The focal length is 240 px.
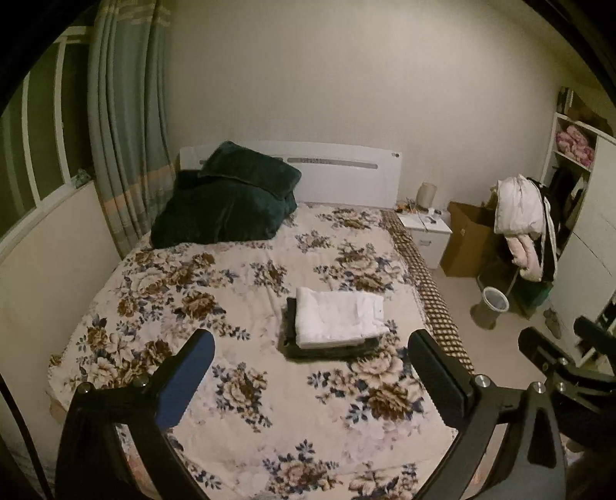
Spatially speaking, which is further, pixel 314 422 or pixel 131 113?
pixel 131 113

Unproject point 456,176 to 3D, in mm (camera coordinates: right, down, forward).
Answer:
(1348, -752, 1723)

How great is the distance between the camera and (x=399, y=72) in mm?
1254

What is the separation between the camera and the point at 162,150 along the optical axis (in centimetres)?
150.8

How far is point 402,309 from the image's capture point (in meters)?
0.944

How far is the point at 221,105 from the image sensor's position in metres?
1.465

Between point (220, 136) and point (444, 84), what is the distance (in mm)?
1898

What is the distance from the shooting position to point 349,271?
114.6 centimetres

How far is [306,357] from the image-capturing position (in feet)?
2.491

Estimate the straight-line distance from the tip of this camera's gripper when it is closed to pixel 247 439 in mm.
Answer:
641

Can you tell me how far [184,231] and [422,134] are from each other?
1.888 metres

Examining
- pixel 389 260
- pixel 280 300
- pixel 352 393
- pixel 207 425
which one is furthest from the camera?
pixel 389 260

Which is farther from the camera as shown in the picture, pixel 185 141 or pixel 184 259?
pixel 185 141

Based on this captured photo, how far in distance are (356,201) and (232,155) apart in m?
1.018

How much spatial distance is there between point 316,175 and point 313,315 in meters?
1.282

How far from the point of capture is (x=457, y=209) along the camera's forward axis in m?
1.761

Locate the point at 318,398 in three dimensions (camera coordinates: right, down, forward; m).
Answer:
(0.034, 0.431, 0.639)

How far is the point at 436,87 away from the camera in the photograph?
1.279 meters

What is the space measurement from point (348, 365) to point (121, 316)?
3.246 ft

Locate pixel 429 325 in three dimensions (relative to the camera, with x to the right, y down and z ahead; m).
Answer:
(0.511, 0.276, 0.865)

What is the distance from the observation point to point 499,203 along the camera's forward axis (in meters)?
1.344

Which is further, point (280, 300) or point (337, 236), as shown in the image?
point (337, 236)

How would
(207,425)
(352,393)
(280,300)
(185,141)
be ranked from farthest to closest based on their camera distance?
(185,141), (280,300), (352,393), (207,425)

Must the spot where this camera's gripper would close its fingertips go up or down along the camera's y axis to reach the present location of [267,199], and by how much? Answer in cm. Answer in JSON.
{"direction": "up", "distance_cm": 40.7}

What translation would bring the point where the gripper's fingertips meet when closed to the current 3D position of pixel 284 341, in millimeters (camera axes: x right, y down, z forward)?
(-83, 259, 678)

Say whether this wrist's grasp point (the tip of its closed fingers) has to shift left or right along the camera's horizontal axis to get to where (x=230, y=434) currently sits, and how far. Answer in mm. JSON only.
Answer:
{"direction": "left", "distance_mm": 226}

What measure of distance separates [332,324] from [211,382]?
44.9cm
